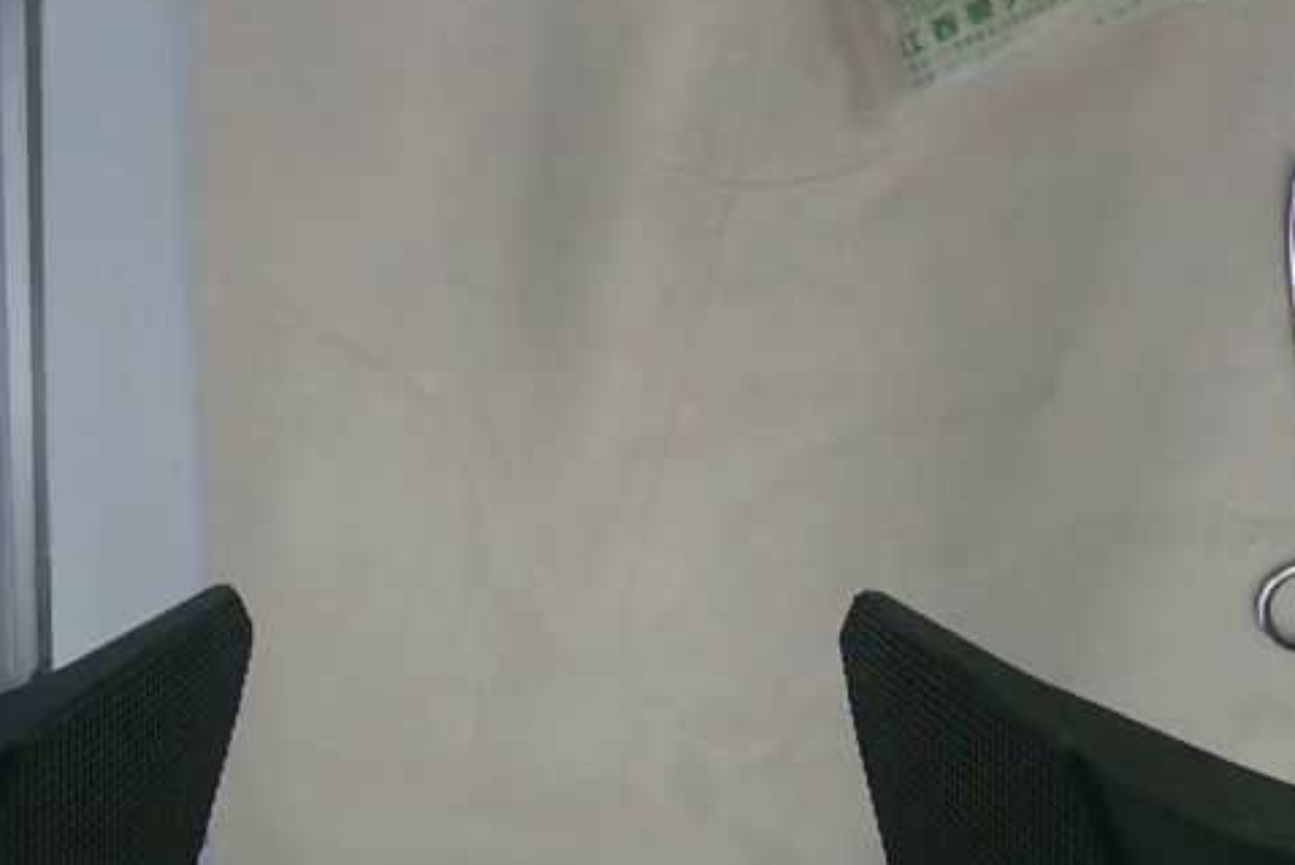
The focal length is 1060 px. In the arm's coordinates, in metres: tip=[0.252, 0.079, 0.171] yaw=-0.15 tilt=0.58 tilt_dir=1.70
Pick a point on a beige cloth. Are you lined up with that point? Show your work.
Beige cloth: pixel (616, 356)
Going straight down, the gripper lands at: (647, 374)
Error right in the image ≈ -0.009 m
Error up in the image ≈ 0.005 m
Image right, in the arm's axes = (cos(yaw), sin(yaw)) = (cos(-0.15), sin(-0.15)) = (0.989, -0.149)
Image up, in the arm's axes = (-sin(yaw), cos(yaw)) = (0.149, 0.989)
Move = error right × image right + error up × image up = -0.009 × (0.989, -0.149) + 0.005 × (0.149, 0.989) = (-0.008, 0.006) m
New position = tip + move = (0.252, 0.079) + (-0.008, 0.006) = (0.244, 0.085) m
Distance to move = √((-0.008)² + 0.006²) = 0.010 m
Lined up (within 0.02 m)? 0.010 < 0.02, so yes
